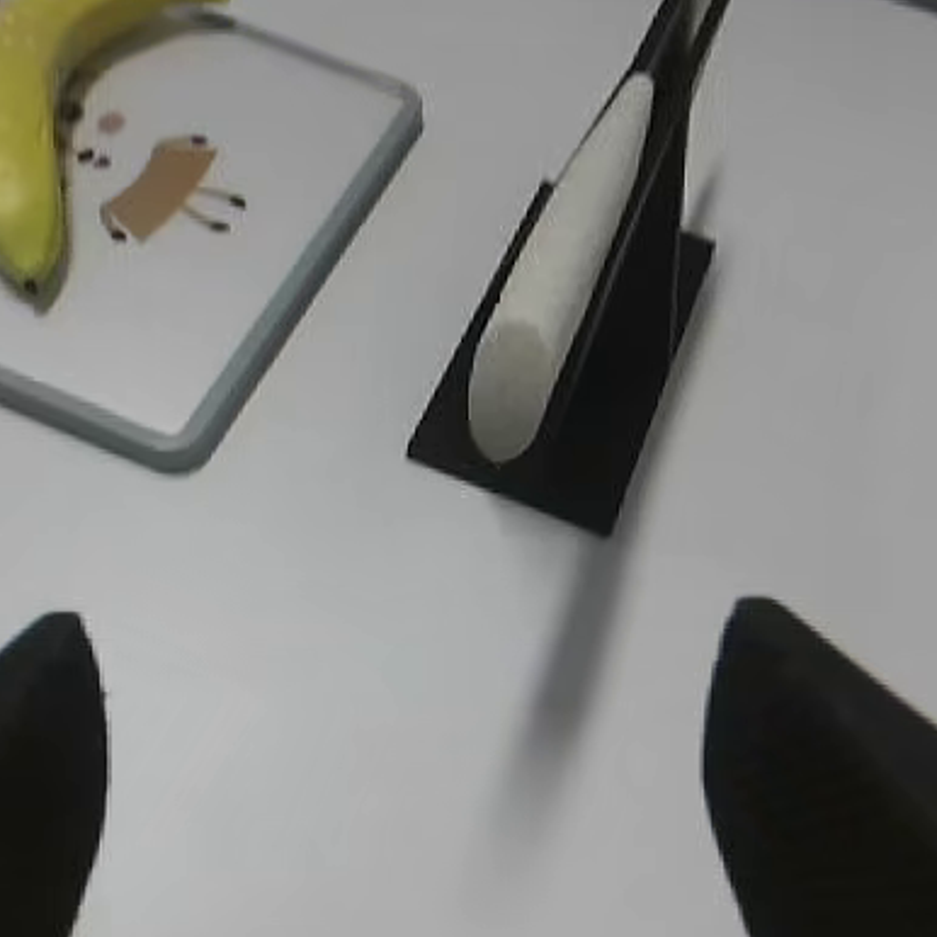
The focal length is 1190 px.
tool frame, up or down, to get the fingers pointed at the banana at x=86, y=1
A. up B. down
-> A
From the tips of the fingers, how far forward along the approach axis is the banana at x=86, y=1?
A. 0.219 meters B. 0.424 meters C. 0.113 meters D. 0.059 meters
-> B
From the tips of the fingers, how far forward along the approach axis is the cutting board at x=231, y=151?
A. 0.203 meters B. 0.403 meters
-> B
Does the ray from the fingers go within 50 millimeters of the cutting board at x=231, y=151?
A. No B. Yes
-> A
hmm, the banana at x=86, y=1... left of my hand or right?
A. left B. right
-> A
